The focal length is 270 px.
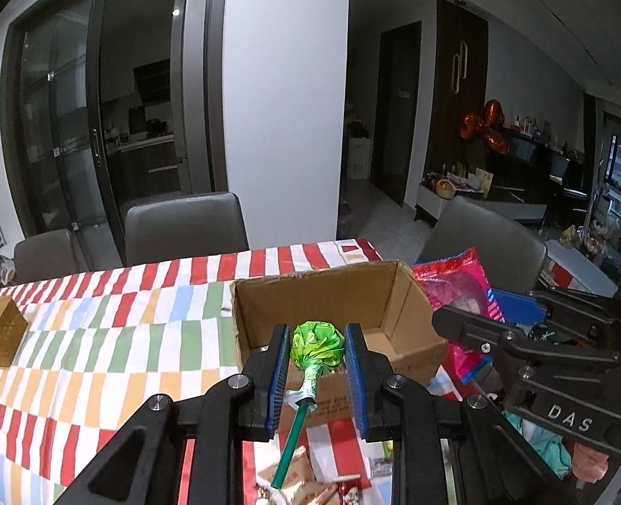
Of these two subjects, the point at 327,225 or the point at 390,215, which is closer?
the point at 327,225

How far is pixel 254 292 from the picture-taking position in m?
0.33

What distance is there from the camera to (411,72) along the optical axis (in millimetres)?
2250

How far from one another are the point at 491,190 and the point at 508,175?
385mm

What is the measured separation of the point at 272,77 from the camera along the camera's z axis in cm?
105.5

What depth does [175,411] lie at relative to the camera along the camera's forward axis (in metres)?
0.07

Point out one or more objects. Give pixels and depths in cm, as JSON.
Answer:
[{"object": "striped tablecloth", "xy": [102, 342], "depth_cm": 38.0}, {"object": "green stick", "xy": [317, 345], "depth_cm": 10.7}, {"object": "open brown cardboard box", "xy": [320, 296], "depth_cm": 36.0}]

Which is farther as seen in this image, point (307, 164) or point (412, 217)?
point (412, 217)

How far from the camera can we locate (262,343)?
0.38 meters

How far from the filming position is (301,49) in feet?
3.28

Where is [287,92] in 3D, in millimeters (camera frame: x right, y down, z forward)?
(-111, -760, 1109)

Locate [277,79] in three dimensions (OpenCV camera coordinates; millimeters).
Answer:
(-157, -810, 1064)

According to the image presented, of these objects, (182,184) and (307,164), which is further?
(182,184)

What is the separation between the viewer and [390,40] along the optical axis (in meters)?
2.40

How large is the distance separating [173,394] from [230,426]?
360 mm

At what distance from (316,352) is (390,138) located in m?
3.33

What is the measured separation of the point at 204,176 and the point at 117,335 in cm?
113.5

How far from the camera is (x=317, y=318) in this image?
383 mm
